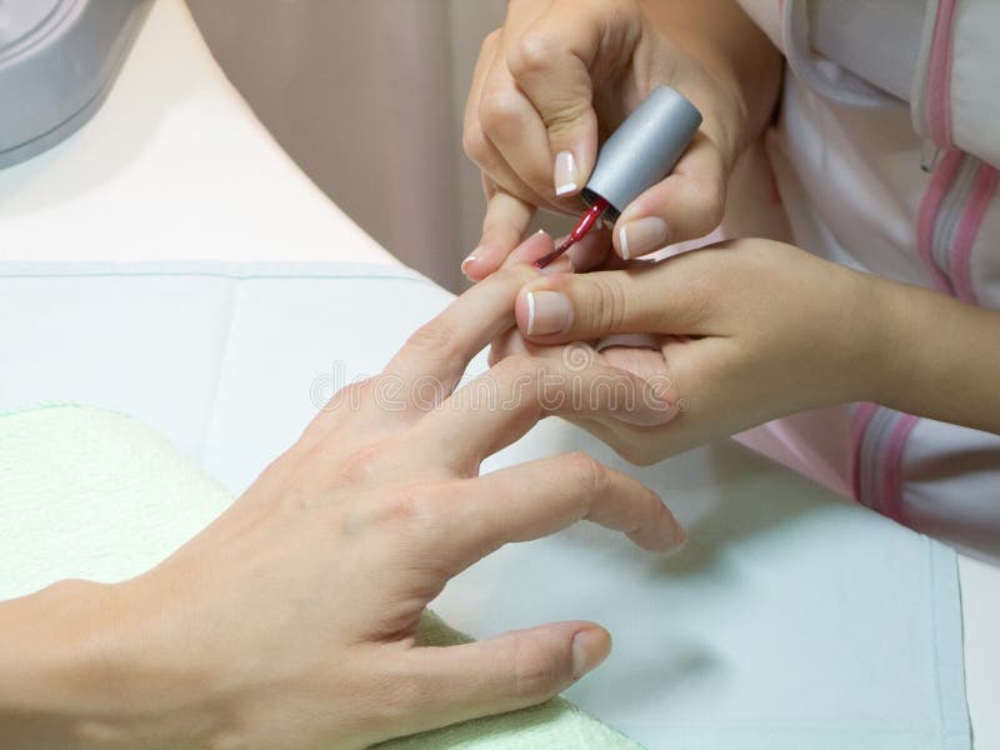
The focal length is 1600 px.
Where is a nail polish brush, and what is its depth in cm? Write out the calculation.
Location: (634, 160)
Edges: (543, 268), (685, 98)
Apparent span = √((685 − 543)² + (268 − 98)²) = 222 px
Real span ≈ 6.3 cm
Distance from the camera = focal length × real span ÷ apparent span = 1600 × 6.3 ÷ 222 = 45.4 cm
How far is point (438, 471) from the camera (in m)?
0.41
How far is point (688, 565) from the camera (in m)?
0.44
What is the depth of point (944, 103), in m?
0.47
